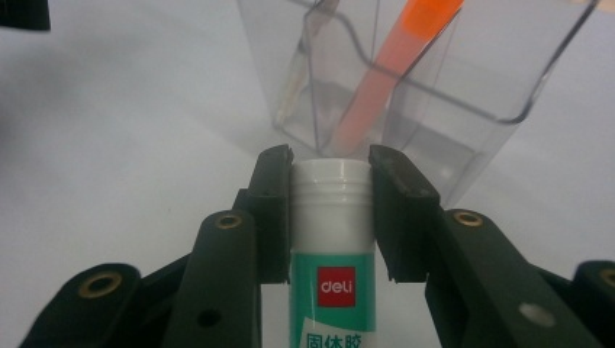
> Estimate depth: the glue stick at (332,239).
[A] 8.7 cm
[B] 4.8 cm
A
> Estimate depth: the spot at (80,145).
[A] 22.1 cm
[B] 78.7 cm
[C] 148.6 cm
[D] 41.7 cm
A
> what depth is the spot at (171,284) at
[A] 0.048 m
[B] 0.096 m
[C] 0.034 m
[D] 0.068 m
D
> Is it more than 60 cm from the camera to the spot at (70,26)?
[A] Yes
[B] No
B
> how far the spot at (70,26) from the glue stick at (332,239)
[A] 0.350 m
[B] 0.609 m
A
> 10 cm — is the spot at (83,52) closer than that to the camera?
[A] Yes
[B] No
B
